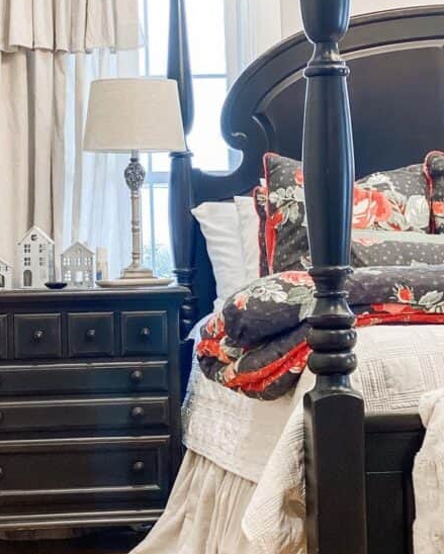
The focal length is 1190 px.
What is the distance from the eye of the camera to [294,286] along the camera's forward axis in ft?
9.01

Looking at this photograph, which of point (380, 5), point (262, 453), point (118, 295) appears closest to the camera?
point (262, 453)

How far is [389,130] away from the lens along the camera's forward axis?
4271 mm

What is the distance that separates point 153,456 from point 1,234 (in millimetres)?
999

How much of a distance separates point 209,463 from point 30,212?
131 cm

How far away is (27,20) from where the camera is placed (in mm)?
4204

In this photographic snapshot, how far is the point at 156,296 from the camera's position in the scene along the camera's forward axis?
3816mm

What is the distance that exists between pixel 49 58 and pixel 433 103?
1.40 meters

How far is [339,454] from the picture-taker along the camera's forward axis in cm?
228

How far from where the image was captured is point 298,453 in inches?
95.0

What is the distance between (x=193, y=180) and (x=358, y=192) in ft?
2.20

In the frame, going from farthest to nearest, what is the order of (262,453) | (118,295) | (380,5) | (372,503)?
1. (380,5)
2. (118,295)
3. (262,453)
4. (372,503)

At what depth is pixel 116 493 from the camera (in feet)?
12.4

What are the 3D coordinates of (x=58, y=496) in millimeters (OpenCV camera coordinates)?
(-517, 694, 3744)

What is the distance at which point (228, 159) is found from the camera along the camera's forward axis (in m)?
4.57

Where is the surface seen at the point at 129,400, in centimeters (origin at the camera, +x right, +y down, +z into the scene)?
(-29, 40, 380)

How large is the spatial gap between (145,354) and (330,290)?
1552 mm

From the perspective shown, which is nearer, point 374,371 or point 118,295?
point 374,371

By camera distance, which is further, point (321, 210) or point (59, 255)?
point (59, 255)

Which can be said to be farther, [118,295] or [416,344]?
[118,295]

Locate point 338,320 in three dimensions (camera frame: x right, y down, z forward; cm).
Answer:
(23, 9, 233)

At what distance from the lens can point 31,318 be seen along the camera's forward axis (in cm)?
377

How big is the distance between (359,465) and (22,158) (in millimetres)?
2316
